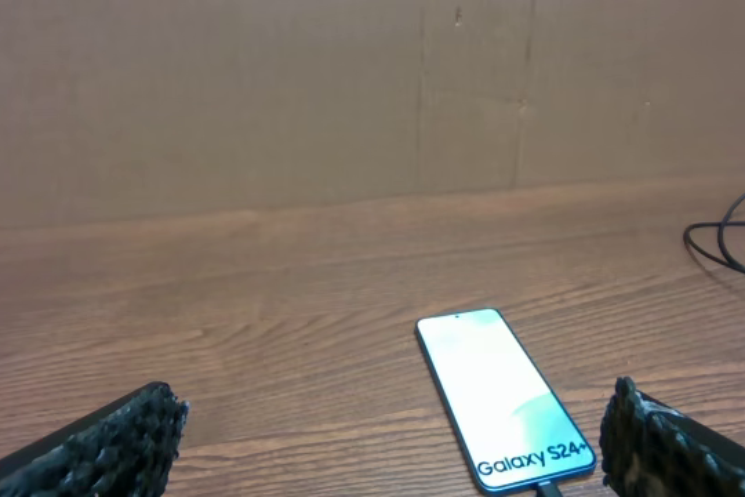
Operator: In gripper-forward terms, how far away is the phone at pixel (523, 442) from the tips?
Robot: 12.4 cm.
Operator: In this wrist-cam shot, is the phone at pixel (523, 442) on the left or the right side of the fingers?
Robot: Right.
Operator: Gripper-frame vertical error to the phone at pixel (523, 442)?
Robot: Down by 15.5 cm.
